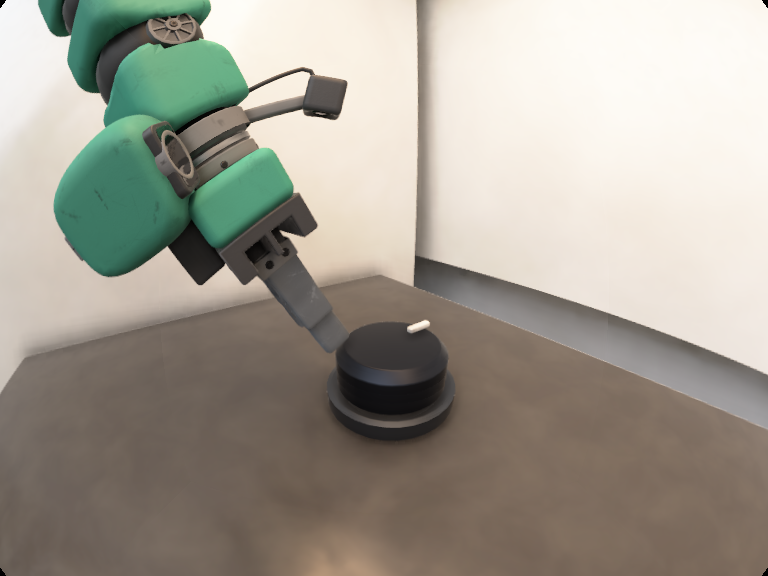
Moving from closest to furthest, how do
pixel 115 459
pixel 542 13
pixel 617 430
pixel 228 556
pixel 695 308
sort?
pixel 228 556 < pixel 115 459 < pixel 617 430 < pixel 695 308 < pixel 542 13

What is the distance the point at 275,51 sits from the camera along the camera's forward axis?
0.320m

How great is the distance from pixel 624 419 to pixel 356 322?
0.319m

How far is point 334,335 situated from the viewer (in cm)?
18.7

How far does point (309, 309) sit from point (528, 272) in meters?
0.427

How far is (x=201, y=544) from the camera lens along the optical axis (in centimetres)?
8.6

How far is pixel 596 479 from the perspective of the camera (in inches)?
4.85

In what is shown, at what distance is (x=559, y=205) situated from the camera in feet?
1.287

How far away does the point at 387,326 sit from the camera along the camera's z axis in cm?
23.5

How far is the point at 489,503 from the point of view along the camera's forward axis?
12.6 cm

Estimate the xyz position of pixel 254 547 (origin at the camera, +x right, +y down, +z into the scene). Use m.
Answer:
(-0.068, 0.136, 0.095)

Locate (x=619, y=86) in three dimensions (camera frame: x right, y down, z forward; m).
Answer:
(0.353, -0.302, 0.247)

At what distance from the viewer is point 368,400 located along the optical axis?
0.592ft

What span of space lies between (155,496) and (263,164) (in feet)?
0.678

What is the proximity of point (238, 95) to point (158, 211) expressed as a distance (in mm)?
83

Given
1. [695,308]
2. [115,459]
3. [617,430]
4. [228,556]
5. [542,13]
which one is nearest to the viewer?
[228,556]

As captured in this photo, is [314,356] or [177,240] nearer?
[177,240]

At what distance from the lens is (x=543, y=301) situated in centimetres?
58.2

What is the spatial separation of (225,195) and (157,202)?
0.030m

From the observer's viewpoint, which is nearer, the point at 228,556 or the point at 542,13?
the point at 228,556

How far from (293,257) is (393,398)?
0.107 meters

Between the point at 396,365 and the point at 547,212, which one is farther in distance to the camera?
the point at 547,212

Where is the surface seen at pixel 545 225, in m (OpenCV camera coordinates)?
(0.271, -0.105, 0.421)
